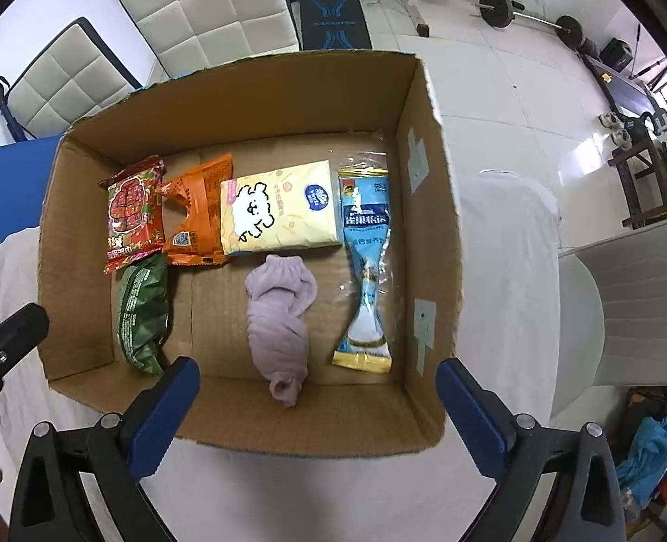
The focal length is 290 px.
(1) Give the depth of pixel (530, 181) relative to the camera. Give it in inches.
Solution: 10.4 in
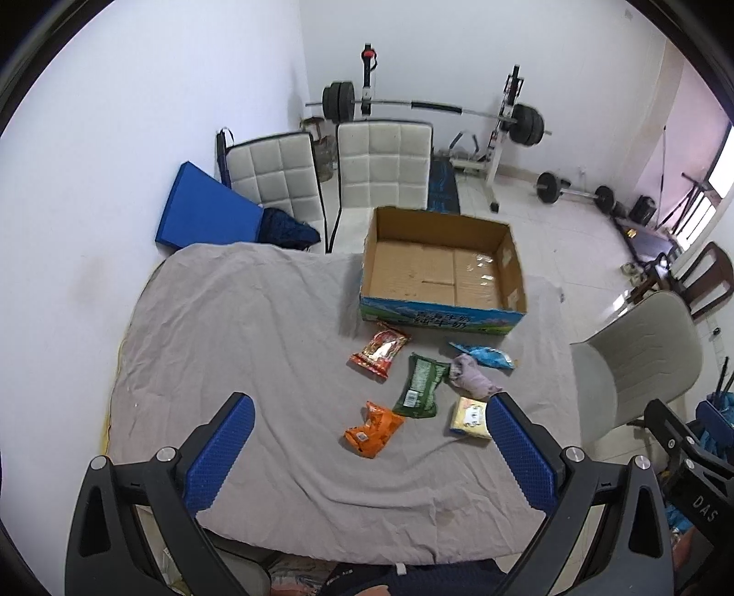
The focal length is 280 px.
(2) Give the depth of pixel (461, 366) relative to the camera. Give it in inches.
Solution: 21.2 in
